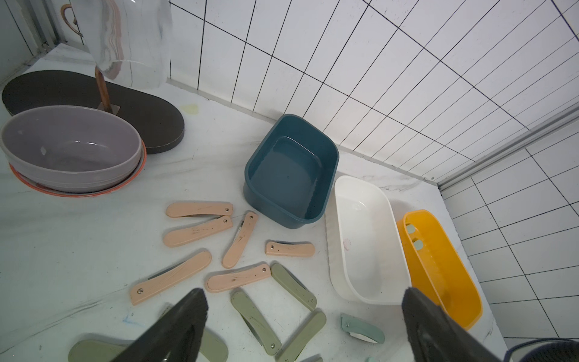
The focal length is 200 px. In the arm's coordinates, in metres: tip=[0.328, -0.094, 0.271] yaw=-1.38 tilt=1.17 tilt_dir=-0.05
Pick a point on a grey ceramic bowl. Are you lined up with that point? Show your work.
Grey ceramic bowl: at (73, 147)
Going straight down, the gripper lands at: (209, 326)
Error right in the picture ≈ -0.219 m
Error up in the picture ≈ 0.179 m
Picture right, in the arm's axes = (cos(yaw), sin(yaw)) = (cos(-1.38), sin(-1.38)) = (0.190, -0.982)
Picture up, in the arm's axes = (-sin(yaw), cos(yaw)) = (0.982, 0.190)
Move = error right × picture right + error up × picture up = -0.219 × (0.190, -0.982) + 0.179 × (0.982, 0.190) = (0.134, 0.249) m
New position = tip + move = (0.328, -0.094) + (0.134, 0.249) = (0.462, 0.155) m
Distance to move = √(0.134² + 0.249²) = 0.283 m
Lined up (within 0.02 m)? 0.283 ≥ 0.02, so no
